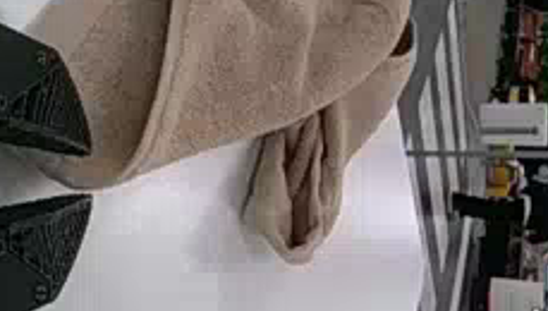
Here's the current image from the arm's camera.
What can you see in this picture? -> I can see a tan towel on a white surface, two black gripper fingers, and a blurry, cluttered background.
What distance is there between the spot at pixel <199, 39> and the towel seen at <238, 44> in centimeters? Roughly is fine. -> 3 cm
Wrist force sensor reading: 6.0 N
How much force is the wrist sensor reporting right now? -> The wrist force sensor is reporting 6.0 N.
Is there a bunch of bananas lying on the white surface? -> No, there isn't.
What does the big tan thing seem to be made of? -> It seems to be made of soft, fuzzy fabric, like terry cloth.
